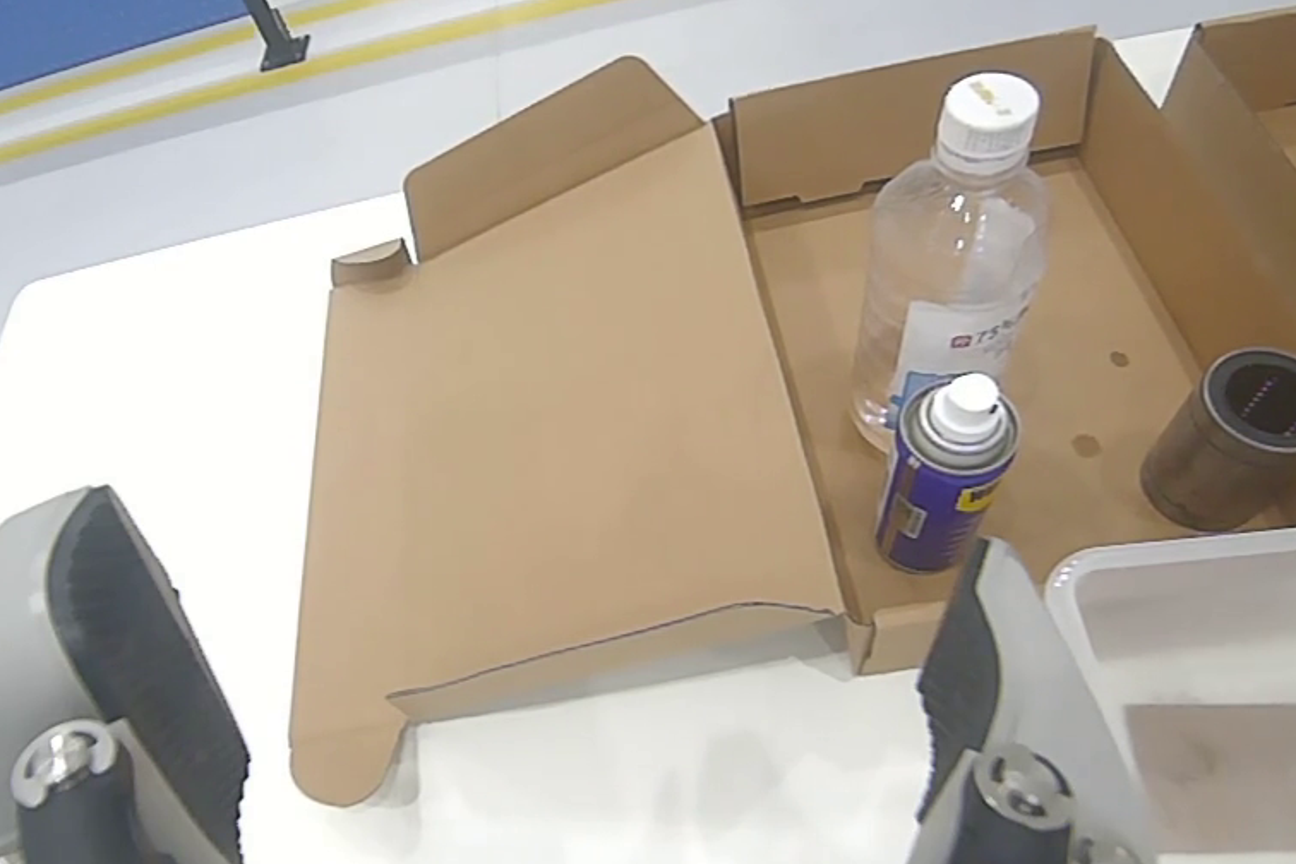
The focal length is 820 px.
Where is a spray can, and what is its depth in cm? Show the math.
Location: (952, 475)
Edge pixels: (890, 464), (997, 483)
Apparent size = sqrt((997 - 890)**2 + (483 - 464)**2) = 109 px
Physical size ~ 3.9 cm
Distance = focal length * physical size / apparent size = 820 * 3.9 / 109 = 29.3 cm
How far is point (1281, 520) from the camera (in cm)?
35.6
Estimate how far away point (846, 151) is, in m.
0.481
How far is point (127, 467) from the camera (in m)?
0.524
